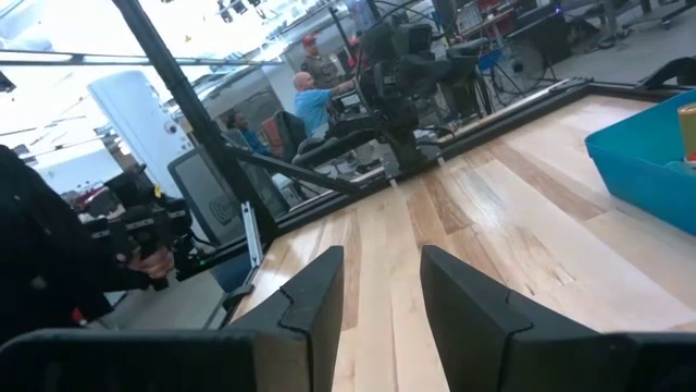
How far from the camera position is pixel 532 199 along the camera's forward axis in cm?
45.8

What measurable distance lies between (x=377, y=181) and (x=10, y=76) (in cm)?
418.8

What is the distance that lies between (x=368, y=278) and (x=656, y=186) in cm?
32.4

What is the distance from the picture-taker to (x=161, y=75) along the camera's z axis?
0.705 meters

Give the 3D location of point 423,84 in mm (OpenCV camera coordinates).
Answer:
(116, -176, 549)

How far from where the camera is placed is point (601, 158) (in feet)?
1.213

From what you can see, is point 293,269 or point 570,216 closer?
point 570,216

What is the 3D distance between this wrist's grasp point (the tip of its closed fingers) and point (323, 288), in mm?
38

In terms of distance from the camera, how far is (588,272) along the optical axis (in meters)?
0.311

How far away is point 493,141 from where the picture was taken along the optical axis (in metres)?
0.720

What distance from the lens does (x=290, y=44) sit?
410.8cm

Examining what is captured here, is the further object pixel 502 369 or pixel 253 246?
pixel 253 246

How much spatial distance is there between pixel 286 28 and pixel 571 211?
4263 mm

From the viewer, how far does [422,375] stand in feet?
0.989

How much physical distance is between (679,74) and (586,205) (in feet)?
1.086

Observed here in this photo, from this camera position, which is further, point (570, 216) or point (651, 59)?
point (651, 59)

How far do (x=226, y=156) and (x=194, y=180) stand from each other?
4.770 ft

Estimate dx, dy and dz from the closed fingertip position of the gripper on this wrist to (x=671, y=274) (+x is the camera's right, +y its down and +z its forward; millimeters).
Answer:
(240, 42, 162)

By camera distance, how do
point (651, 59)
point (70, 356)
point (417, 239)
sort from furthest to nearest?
point (651, 59)
point (417, 239)
point (70, 356)

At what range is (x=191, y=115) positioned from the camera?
28.80 inches

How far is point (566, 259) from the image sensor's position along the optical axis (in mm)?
338

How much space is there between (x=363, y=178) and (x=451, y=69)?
357 mm

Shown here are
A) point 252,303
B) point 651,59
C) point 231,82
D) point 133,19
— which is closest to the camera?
point 252,303

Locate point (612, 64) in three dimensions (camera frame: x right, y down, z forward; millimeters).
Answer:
(2644, -1331, 3500)

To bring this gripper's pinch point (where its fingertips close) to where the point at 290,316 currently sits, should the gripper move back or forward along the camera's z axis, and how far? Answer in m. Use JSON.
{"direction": "back", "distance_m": 0.046}

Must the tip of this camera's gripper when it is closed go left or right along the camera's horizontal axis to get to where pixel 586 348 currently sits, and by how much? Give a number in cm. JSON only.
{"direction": "right", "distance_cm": 1.8}

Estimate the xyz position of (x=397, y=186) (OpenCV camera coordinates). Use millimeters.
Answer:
(102, -23, 746)
